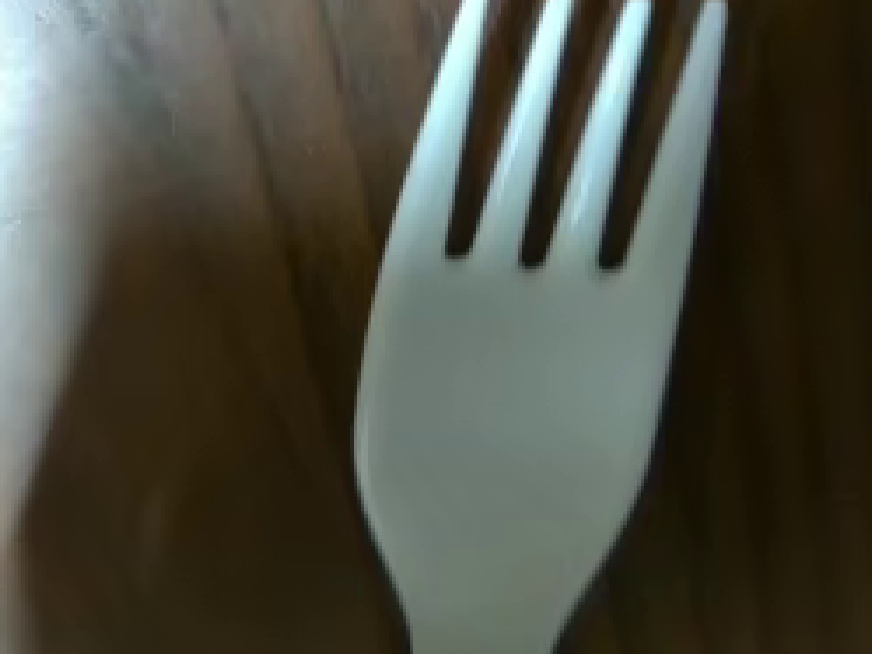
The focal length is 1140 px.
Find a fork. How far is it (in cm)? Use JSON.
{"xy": [520, 351], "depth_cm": 9.9}
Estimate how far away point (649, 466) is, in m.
0.11
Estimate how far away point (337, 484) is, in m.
0.10
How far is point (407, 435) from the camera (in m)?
0.10
